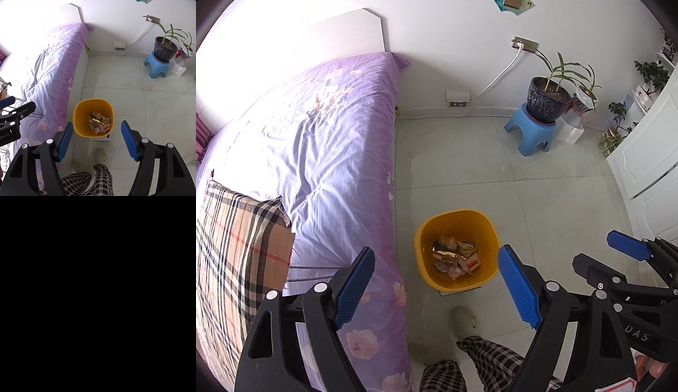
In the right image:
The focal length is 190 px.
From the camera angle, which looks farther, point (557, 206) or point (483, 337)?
point (557, 206)

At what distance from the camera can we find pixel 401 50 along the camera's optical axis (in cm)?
73.3

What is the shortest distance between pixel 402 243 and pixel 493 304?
0.510 metres

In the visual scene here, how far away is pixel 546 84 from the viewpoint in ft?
2.612

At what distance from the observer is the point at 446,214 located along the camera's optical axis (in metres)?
0.507

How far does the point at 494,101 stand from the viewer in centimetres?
110.1

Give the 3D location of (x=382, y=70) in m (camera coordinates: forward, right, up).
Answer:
(0.628, -0.222, 0.519)

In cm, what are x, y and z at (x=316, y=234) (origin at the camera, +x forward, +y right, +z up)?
(37.0, -28.4, -8.9)

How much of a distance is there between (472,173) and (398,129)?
54.8 centimetres

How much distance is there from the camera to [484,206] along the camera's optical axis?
0.919m

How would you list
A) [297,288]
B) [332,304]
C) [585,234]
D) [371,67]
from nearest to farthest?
[332,304], [297,288], [371,67], [585,234]

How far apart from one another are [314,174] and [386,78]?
1.557 ft

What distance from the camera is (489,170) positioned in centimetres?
101.0

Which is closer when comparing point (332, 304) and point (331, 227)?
point (332, 304)

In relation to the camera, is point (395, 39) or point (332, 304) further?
point (395, 39)

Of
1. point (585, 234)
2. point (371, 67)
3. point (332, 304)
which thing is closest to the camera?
point (332, 304)

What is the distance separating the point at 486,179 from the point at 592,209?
0.776 meters

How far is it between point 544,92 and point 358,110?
0.880m

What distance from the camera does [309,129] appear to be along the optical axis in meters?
0.521

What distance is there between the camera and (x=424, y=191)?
0.948 meters

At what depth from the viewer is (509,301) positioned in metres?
0.722

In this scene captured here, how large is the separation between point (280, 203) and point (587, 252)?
1.262 m

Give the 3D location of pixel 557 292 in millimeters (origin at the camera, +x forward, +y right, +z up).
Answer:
(65, 55, -44)
